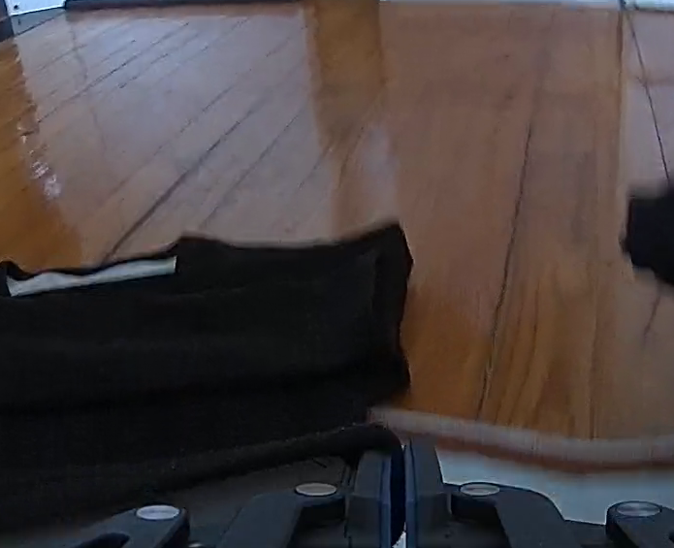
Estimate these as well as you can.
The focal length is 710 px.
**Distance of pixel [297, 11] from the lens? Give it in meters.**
1.303 m

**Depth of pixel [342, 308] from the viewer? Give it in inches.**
17.6 in

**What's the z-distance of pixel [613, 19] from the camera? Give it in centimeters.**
107.7 cm

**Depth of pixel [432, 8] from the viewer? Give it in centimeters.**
121.0 cm

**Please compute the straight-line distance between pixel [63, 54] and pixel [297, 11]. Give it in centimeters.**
45.7 cm

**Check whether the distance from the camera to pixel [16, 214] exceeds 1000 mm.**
nope

